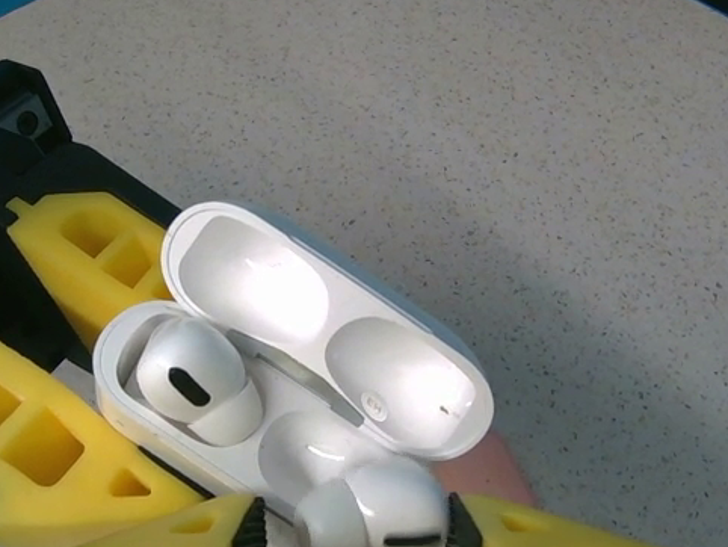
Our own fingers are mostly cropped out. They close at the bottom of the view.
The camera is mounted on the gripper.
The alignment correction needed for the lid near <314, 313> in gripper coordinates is 7 millimetres to the left and 27 millimetres up.
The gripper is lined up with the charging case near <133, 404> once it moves 35 millimetres to the left and 17 millimetres up.
